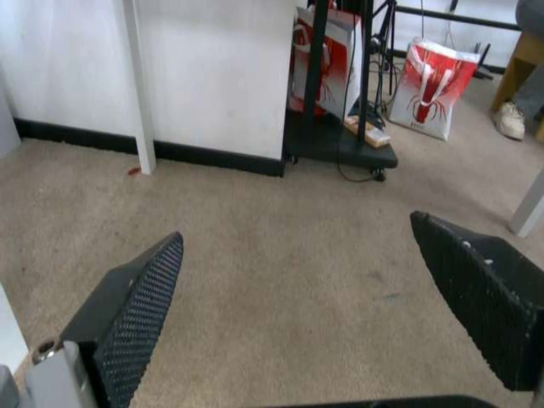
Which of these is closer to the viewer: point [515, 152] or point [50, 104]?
point [50, 104]
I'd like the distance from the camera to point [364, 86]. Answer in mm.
942
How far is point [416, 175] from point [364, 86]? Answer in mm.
364
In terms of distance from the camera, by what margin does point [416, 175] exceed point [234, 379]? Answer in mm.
606
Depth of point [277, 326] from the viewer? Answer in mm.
571
